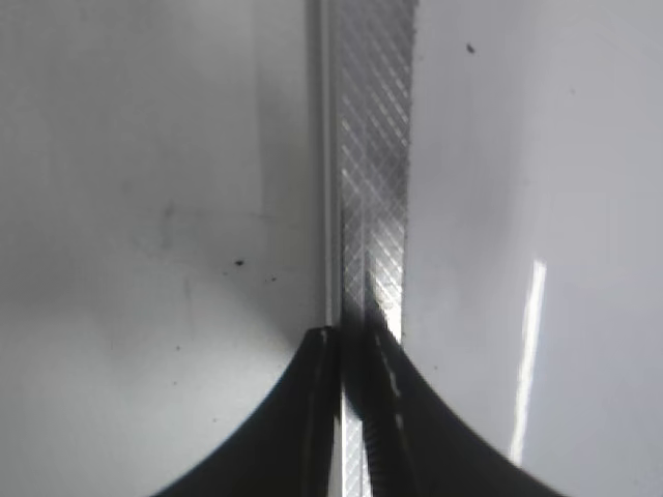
Could you tell me how far apart the hatched metal strip at (373, 155) and pixel (329, 419) really are? Report lengths in inches. No need to be exact. Answer: 2 in
Camera distance of pixel (467, 206)? Report lengths in inches. No need to be exact. Answer: 5 in
What's farther from the viewpoint: the hatched metal strip at (373, 155) or pixel (523, 322)? Answer: Pixel (523, 322)
Give the 3D distance separating pixel (523, 322) and pixel (267, 81). Report lengths in inches. No need to be exact. Answer: 4 in
Kindly provide the distance between pixel (408, 449) and pixel (151, 239). Report lengths in inches. No need to be exact. Answer: 3 in
What's the camera's distance to pixel (408, 449)? Report lengths in inches. No need to be exact. Answer: 3 in
Looking at this photo, what's the depth of pixel (151, 239)? Report lengths in inches. No need to be exact. Answer: 4 in
How much more depth does pixel (592, 301) have than pixel (329, 419)? Report lengths in inches. No need to be exact. Answer: 2 in
